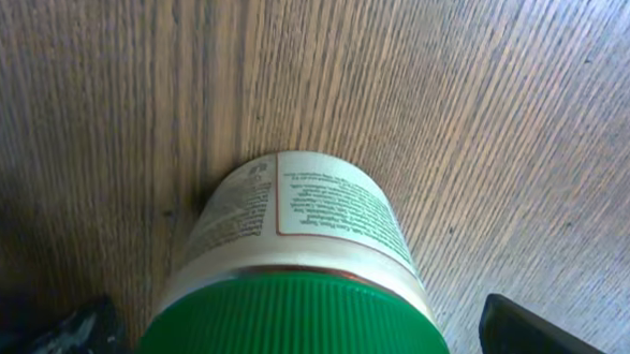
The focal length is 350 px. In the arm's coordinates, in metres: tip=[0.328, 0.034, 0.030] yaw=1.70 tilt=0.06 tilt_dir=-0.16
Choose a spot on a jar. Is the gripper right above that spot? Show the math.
Jar: pixel (306, 224)
Going straight down, the gripper lands at: (305, 227)
Gap right in the image: about 0.001 m
Gap up in the image: about 0.033 m
Image right, in the arm's axes = (cos(yaw), sin(yaw)) = (cos(1.70), sin(1.70)) = (-0.129, 0.992)
Image up, in the arm's axes = (-sin(yaw), cos(yaw)) = (-0.992, -0.129)
Move = gap right * image right + gap up * image up = 0.001 * (-0.129, 0.992) + 0.033 * (-0.992, -0.129) = (-0.033, -0.003) m
New position = tip + move = (0.328, 0.034) + (-0.033, -0.003) = (0.295, 0.031) m
Distance to move = sqrt((-0.033)^2 + (-0.003)^2) = 0.033 m
Lined up (within 0.02 m)? 0.033 >= 0.02, so no
